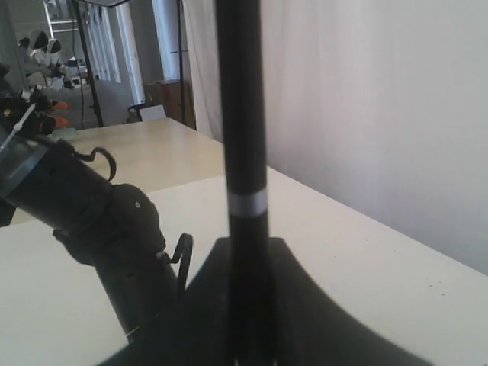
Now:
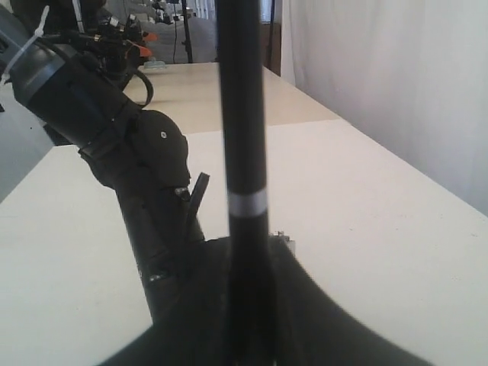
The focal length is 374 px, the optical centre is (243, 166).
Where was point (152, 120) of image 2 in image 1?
[126, 193]
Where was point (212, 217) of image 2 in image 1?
hidden
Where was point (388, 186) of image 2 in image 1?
[317, 220]
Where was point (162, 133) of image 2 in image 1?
[136, 203]
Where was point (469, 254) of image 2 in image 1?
[394, 267]
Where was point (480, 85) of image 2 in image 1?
[373, 126]
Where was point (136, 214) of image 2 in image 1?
[124, 283]
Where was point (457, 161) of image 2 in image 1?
[367, 190]
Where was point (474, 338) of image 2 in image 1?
[416, 337]
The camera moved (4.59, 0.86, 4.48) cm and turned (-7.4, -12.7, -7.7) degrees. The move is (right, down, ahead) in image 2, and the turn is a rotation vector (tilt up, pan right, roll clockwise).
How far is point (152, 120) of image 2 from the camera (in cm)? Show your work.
Same point in image 1: (126, 193)
Lens distortion: small
Corrected for the turn = (126, 193) rotated by (7.4, 12.7, 7.7) degrees = (213, 135)
Disparity in x = 213 - 152 = 61 px
Pixels from centre = 213 - 243 = -30 px
Depth = (focal length · move right - pixels from centre · move ahead) / disparity = (374 · 4.59 - (-30) · 4.48) / 61 = (1716.66 - (-134.4)) / 61 = 1851.06 / 61 = 30.3 cm
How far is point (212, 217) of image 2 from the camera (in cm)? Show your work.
Same point in image 1: hidden, so can't triangulate
Estimated depth ≈ 58.2 cm
